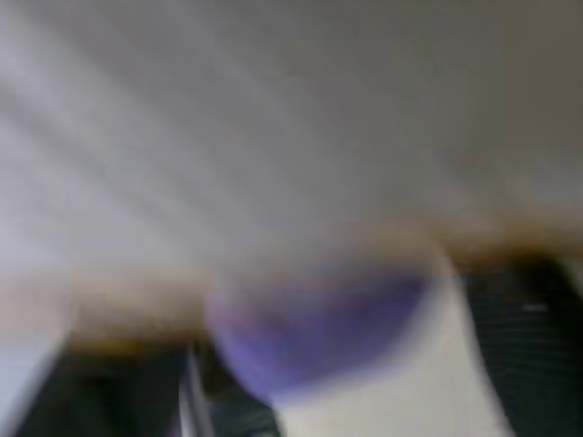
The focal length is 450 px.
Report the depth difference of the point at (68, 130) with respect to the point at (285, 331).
-2.4 centimetres
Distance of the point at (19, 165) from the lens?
6.9 centimetres
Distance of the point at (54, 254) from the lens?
8.1 centimetres
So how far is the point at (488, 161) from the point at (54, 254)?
7.7 centimetres
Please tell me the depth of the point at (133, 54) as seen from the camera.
6.0 centimetres
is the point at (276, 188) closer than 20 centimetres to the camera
Yep
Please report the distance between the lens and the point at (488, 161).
7.3 centimetres
